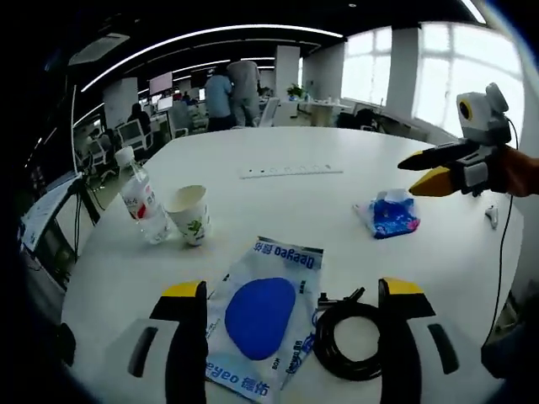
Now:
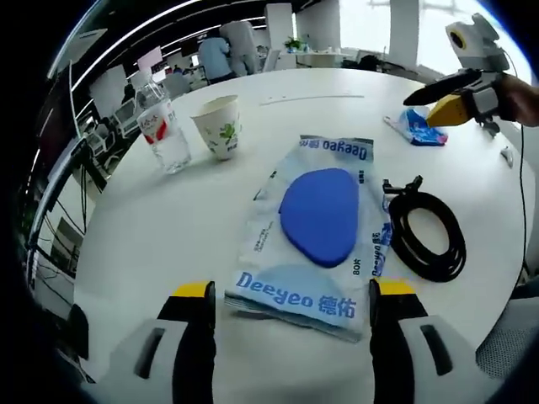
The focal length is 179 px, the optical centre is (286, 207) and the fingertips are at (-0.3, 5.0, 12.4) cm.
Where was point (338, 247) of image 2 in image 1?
[263, 349]
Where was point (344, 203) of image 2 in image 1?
[277, 314]
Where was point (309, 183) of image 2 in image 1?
[254, 291]
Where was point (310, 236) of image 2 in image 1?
[244, 336]
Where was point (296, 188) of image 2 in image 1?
[242, 294]
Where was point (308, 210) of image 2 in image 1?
[247, 316]
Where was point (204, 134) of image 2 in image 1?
[175, 223]
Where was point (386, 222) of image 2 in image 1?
[311, 332]
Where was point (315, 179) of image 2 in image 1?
[259, 288]
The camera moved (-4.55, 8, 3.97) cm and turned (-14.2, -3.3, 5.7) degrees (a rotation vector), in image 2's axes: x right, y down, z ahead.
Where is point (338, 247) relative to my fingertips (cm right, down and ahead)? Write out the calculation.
Match in image 1: (263, 349)
Lens distortion: too large to triangulate
Depth ≈ 14.2 cm
Right of the camera ≈ 4.3 cm
Down from the camera ≈ 3.4 cm
Offset = (right, down, depth) - fingertips = (4.3, 3.4, 14.2) - (-0.3, 5.0, 12.4) = (4.6, -1.6, 1.8) cm
Would closing now pinch that exact spot? no
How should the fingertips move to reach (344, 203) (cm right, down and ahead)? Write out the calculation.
Match in image 1: (277, 314)
Lens distortion: too large to triangulate
Depth ≈ 16.8 cm
Right of the camera ≈ 5.6 cm
Down from the camera ≈ -0.4 cm
Offset = (right, down, depth) - fingertips = (5.6, -0.4, 16.8) - (-0.3, 5.0, 12.4) = (5.9, -5.4, 4.4) cm
Would closing now pinch that exact spot? no
